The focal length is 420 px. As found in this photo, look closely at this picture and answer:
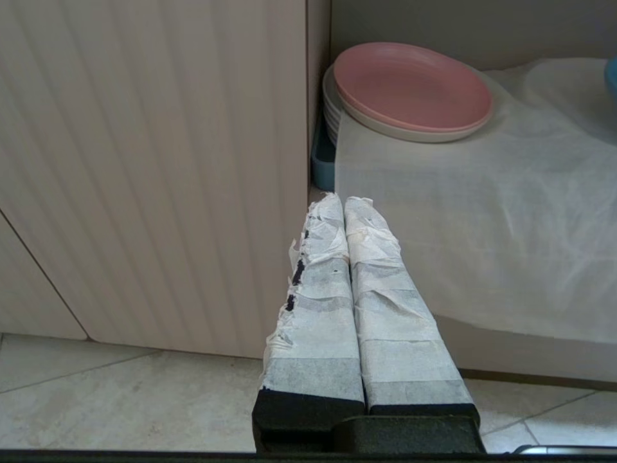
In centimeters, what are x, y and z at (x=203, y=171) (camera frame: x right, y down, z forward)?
(-11.7, -6.7, 47.3)

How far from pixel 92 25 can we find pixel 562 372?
0.846 meters

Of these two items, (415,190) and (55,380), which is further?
(55,380)

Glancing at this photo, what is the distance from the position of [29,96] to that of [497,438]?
2.731ft

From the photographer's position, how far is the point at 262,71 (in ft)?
1.260

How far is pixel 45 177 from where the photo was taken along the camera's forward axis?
0.505 m

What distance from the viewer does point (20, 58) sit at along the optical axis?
0.399m

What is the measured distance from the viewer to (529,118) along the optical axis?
51.9cm

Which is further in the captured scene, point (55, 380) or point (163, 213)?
point (55, 380)

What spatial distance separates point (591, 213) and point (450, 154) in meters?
0.176

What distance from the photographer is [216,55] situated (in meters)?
0.377

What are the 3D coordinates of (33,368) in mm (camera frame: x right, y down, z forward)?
(-531, 265, 808)

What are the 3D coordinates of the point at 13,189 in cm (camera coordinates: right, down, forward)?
(-36.8, -5.3, 52.5)

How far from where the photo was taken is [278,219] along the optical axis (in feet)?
1.691

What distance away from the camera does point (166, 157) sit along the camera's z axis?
46.5cm

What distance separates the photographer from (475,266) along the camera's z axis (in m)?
0.539

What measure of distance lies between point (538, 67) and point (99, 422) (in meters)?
0.918

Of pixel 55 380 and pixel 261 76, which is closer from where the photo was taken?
pixel 261 76

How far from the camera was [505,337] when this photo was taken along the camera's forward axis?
0.672 meters

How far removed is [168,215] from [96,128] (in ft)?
0.429

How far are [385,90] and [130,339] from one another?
0.606m

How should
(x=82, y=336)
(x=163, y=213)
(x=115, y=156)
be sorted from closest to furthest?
1. (x=115, y=156)
2. (x=163, y=213)
3. (x=82, y=336)

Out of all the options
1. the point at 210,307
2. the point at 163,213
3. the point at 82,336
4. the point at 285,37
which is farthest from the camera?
the point at 82,336
